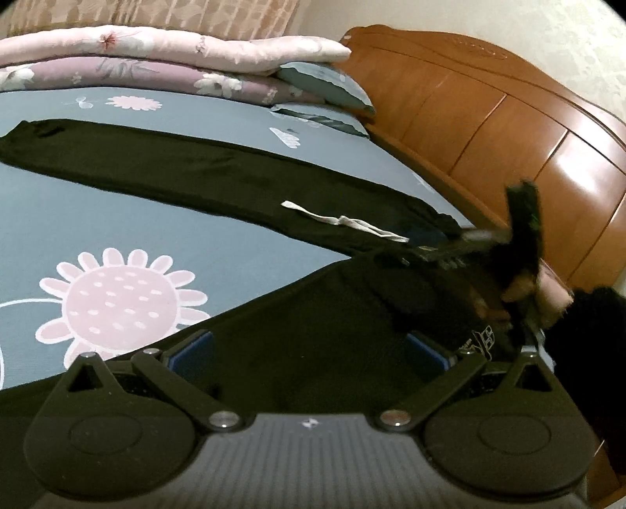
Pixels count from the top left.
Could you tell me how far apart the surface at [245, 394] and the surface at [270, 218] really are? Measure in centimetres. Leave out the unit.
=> 22.4
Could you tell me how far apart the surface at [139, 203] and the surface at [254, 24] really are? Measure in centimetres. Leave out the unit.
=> 229.2
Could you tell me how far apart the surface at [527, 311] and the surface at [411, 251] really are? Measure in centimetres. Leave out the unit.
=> 15.3
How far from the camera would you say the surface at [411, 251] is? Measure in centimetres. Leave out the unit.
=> 26.5
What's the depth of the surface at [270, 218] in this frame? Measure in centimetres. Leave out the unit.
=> 35.0
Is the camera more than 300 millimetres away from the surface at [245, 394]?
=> No.
